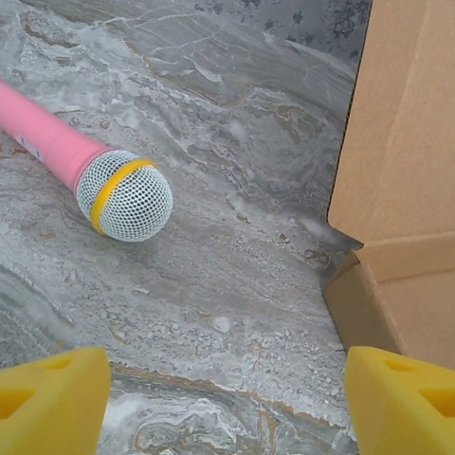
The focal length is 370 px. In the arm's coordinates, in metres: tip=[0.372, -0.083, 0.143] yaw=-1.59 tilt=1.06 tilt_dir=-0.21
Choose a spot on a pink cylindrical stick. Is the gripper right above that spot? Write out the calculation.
Pink cylindrical stick: pixel (62, 147)
Going straight down, the gripper lands at: (151, 421)
Error right in the image ≈ -0.074 m
Error up in the image ≈ 0.138 m
Image right, in the arm's axes = (cos(yaw), sin(yaw)) = (cos(-1.59), sin(-1.59)) = (-0.019, -1.000)
Image up, in the arm's axes = (-sin(yaw), cos(yaw)) = (1.000, -0.019)
Move = error right × image right + error up × image up = -0.074 × (-0.019, -1.000) + 0.138 × (1.000, -0.019) = (0.139, 0.071) m
New position = tip + move = (0.372, -0.083) + (0.139, 0.071) = (0.511, -0.012) m
Length of the move = √(0.139² + 0.071²) = 0.156 m
Lined up (within 0.02 m)? 0.156 ≥ 0.02, so no
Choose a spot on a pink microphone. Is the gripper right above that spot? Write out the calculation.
Pink microphone: pixel (118, 187)
Going straight down, the gripper lands at: (151, 421)
Error right in the image ≈ -0.037 m
Error up in the image ≈ 0.107 m
Image right, in the arm's axes = (cos(yaw), sin(yaw)) = (cos(-1.59), sin(-1.59)) = (-0.019, -1.000)
Image up, in the arm's axes = (-sin(yaw), cos(yaw)) = (1.000, -0.019)
Move = error right × image right + error up × image up = -0.037 × (-0.019, -1.000) + 0.107 × (1.000, -0.019) = (0.108, 0.035) m
New position = tip + move = (0.372, -0.083) + (0.108, 0.035) = (0.480, -0.048) m
Length of the move = √(0.108² + 0.035²) = 0.114 m
Lined up (within 0.02 m)? 0.114 ≥ 0.02, so no
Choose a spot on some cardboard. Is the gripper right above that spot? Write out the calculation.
Cardboard: pixel (427, 190)
Going straight down, the gripper lands at: (151, 421)
Error right in the image ≈ 0.145 m
Error up in the image ≈ 0.125 m
Image right, in the arm's axes = (cos(yaw), sin(yaw)) = (cos(-1.59), sin(-1.59)) = (-0.019, -1.000)
Image up, in the arm's axes = (-sin(yaw), cos(yaw)) = (1.000, -0.019)
Move = error right × image right + error up × image up = 0.145 × (-0.019, -1.000) + 0.125 × (1.000, -0.019) = (0.122, -0.147) m
New position = tip + move = (0.372, -0.083) + (0.122, -0.147) = (0.494, -0.230) m
Length of the move = √(0.122² + (-0.147)²) = 0.191 m
Lined up (within 0.02 m)? 0.191 ≥ 0.02, so no
